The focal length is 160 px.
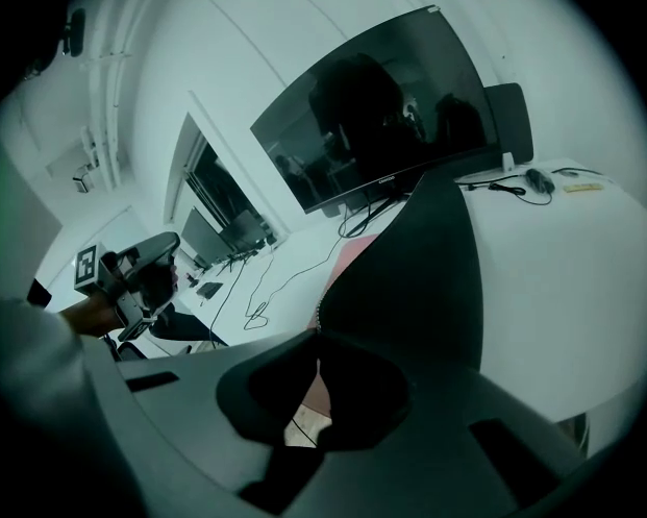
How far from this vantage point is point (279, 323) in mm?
356

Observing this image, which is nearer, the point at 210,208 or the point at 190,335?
the point at 190,335

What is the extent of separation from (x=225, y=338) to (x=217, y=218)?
148.9 cm

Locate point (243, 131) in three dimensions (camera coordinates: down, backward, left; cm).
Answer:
(-64.8, -61.7, 41.1)

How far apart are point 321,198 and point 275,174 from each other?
0.408 metres

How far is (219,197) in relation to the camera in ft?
4.574

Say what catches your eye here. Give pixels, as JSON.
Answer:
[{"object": "black sheet", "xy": [414, 272]}]

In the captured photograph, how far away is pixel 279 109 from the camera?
0.339 metres

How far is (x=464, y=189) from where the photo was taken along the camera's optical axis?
340 mm

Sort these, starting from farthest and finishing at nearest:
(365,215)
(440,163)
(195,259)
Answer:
(195,259)
(365,215)
(440,163)

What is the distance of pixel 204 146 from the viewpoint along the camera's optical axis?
3.018 ft

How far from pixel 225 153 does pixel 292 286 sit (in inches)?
34.24

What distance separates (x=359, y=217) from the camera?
55.0 cm

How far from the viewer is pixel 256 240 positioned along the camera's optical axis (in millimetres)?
996

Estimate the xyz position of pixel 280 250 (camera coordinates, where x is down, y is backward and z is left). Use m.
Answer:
(-0.041, -0.765, 0.212)

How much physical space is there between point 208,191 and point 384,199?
166.1cm

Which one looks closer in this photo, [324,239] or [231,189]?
[324,239]

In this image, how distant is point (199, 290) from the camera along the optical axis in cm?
101.9
